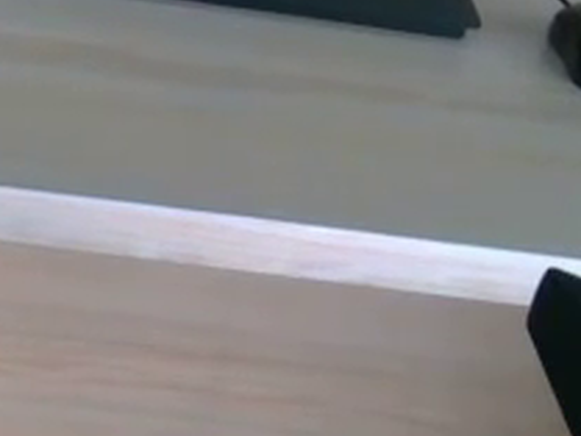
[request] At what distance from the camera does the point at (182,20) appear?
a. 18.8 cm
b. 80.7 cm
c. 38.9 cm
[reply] c. 38.9 cm
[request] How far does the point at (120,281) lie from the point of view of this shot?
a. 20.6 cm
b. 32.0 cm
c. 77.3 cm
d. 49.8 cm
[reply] c. 77.3 cm
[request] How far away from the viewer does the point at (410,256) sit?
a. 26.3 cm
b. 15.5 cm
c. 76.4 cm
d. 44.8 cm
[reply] a. 26.3 cm
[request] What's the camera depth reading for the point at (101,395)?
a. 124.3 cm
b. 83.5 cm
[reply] b. 83.5 cm
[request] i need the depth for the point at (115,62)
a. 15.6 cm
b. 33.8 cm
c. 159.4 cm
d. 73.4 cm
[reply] b. 33.8 cm
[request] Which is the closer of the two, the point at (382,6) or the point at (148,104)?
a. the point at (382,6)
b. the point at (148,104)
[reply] b. the point at (148,104)
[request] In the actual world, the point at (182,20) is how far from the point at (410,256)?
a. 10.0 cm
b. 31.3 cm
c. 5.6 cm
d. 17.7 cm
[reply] d. 17.7 cm
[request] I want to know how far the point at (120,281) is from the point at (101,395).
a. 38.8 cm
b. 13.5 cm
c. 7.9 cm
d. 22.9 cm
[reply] b. 13.5 cm
